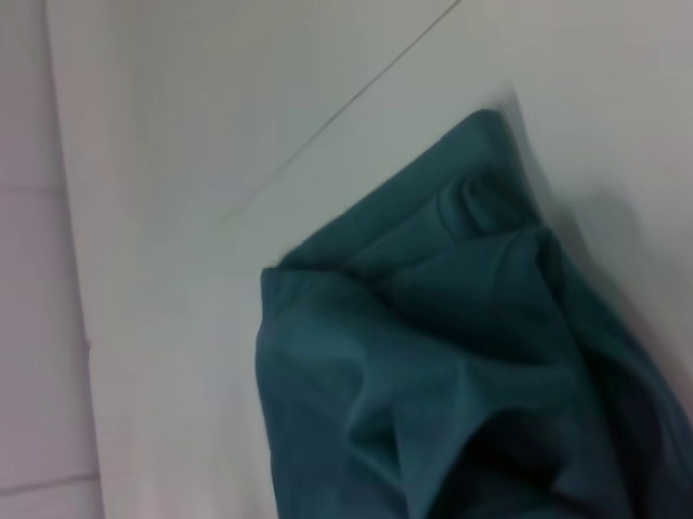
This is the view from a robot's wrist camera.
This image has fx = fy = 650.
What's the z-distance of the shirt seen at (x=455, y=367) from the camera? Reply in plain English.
Roughly 243 millimetres from the viewpoint.
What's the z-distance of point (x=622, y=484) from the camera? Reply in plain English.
Roughly 239 millimetres from the viewpoint.
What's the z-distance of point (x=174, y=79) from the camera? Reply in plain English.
Roughly 643 millimetres from the viewpoint.
